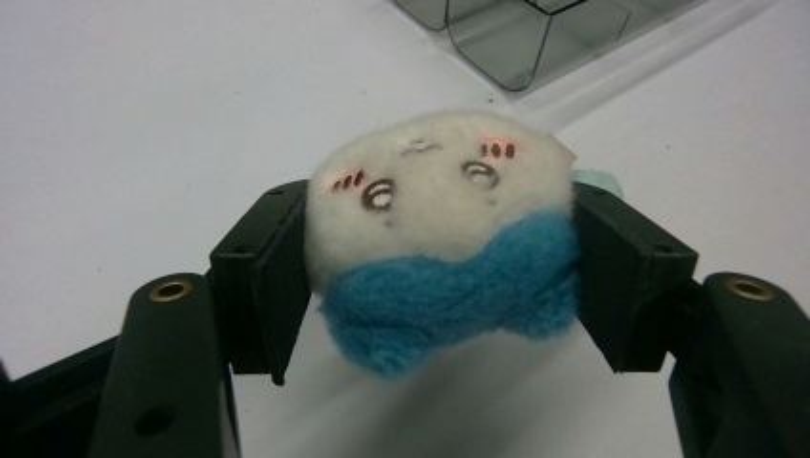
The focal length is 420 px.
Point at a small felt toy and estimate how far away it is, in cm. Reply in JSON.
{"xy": [442, 252], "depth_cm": 7.3}
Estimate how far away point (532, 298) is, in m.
0.08
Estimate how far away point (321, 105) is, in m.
0.20
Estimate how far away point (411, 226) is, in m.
0.07
